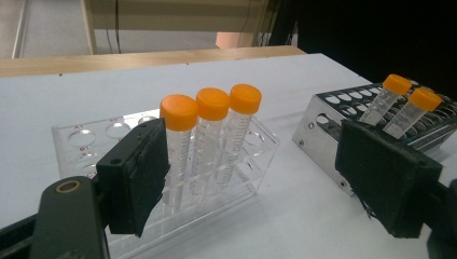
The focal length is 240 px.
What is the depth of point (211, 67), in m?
0.444
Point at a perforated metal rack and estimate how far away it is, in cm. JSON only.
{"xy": [340, 105], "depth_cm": 26.9}
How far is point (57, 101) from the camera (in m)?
0.289
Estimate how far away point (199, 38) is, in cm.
243.9
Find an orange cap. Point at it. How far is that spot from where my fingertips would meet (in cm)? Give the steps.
Where the fingertips would meet: pixel (248, 145), depth ≈ 11.4 cm
Orange cap: pixel (178, 105), depth ≈ 12.8 cm
Ahead = object depth - fingertip depth = 12.8 - 11.4 = 1.4 cm
Right of the fingertips ≈ -3.7 cm
Down from the fingertips ≈ -2.1 cm
Straight-line distance = sqrt(ahead^2 + right^2 + down^2) = sqrt(1.4^2 + (-3.7)^2 + (-2.1)^2) = 4.5 cm
